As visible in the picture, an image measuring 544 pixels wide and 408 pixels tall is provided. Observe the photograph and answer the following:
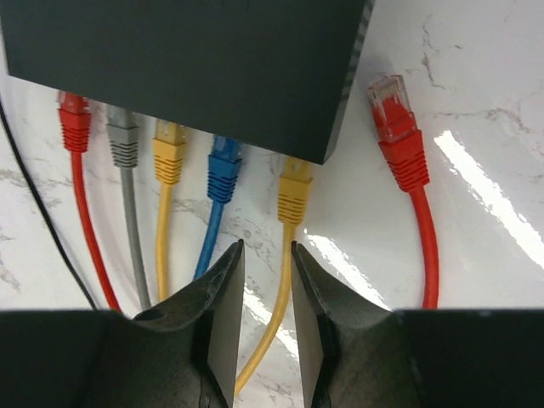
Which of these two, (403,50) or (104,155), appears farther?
(104,155)

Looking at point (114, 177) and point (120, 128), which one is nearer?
point (120, 128)

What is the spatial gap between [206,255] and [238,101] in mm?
86

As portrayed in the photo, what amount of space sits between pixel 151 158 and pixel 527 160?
169 millimetres

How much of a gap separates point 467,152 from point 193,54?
0.110 meters

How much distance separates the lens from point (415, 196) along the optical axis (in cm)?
13.2

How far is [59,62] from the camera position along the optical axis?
5.67 inches

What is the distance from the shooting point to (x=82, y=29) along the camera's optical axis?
0.135 meters

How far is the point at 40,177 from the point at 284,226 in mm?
170

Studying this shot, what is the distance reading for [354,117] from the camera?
0.136 meters

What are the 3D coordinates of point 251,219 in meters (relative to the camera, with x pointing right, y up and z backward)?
(-0.010, -0.008, -0.171)

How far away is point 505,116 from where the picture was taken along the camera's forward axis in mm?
118

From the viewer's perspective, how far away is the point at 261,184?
162 millimetres

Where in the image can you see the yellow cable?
[270, 324]

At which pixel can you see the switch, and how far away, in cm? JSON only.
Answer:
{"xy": [187, 59], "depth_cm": 12.4}

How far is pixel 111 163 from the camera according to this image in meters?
0.189

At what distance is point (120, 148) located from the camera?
0.161 m

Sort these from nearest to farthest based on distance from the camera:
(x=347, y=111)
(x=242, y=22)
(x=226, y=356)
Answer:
(x=226, y=356) → (x=242, y=22) → (x=347, y=111)

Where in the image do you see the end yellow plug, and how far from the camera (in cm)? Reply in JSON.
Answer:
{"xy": [294, 191], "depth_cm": 14.1}

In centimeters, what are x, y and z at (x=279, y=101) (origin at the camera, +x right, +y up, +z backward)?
(0.3, 3.7, -11.8)
